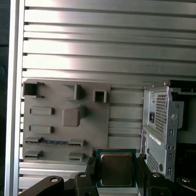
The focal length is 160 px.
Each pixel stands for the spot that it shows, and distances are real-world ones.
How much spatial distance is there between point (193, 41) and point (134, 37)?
6.09 inches

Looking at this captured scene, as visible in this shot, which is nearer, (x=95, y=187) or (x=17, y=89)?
(x=95, y=187)

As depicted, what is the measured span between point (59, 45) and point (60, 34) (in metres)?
0.03

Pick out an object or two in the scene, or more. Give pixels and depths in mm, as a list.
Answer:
- cpu (116, 168): 149 mm
- grey holder (66, 120): 278 mm
- memory stick (54, 142): 417 mm

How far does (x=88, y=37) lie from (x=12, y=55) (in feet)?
0.67

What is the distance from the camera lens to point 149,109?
0.40 m

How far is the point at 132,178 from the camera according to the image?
0.15m

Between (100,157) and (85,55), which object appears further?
(85,55)

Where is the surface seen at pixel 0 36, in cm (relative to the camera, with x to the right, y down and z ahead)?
(-77.1, -48.7, 131.8)

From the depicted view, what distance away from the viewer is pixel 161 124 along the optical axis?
31.2 cm

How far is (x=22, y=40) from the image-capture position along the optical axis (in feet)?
1.41

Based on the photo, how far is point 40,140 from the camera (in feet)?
1.36

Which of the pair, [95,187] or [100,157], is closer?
[95,187]

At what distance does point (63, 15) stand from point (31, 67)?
15.7cm

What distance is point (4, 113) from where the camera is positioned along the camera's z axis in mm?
1303

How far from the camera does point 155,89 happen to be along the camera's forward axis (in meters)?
0.33

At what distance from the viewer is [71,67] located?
0.42 meters

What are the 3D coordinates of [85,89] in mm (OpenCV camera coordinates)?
(-32, -20, 416)
